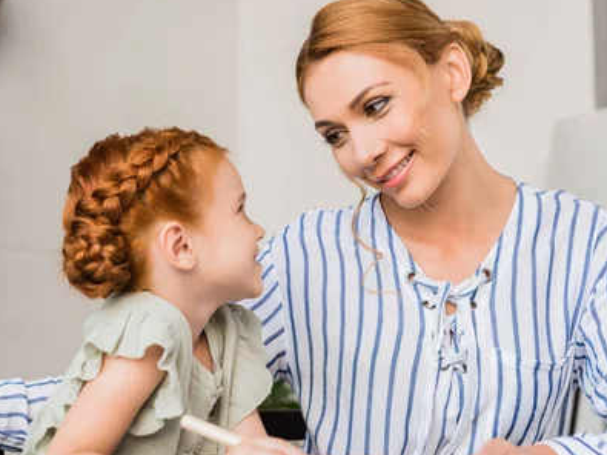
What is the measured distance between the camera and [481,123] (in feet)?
12.2

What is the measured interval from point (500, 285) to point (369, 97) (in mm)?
317

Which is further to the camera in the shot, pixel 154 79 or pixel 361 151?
pixel 154 79

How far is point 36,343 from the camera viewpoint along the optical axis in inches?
141

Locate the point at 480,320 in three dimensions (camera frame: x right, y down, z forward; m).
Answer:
(0.24, 0.12, 1.51)

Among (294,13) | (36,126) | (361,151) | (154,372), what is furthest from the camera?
(294,13)

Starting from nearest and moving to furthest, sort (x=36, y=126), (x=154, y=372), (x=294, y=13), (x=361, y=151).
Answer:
(x=154, y=372), (x=361, y=151), (x=36, y=126), (x=294, y=13)

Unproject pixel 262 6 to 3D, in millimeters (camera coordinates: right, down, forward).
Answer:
(-164, -868, 4415)

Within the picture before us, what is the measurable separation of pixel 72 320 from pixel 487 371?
245 centimetres

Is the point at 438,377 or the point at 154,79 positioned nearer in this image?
the point at 438,377

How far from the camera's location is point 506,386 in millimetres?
1503

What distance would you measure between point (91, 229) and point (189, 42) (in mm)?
3165

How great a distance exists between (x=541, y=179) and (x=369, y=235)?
207cm

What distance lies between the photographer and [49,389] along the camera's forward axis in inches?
51.8

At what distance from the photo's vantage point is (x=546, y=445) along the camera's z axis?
110 centimetres

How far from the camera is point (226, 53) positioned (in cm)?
441

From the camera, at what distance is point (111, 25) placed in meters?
3.93

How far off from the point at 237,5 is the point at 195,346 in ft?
11.1

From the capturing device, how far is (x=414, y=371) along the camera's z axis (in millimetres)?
1557

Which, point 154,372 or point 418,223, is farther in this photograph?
point 418,223

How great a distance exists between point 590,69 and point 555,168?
0.43 meters

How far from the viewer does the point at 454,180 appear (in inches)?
63.7

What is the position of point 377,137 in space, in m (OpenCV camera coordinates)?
(0.09, -0.11, 1.44)
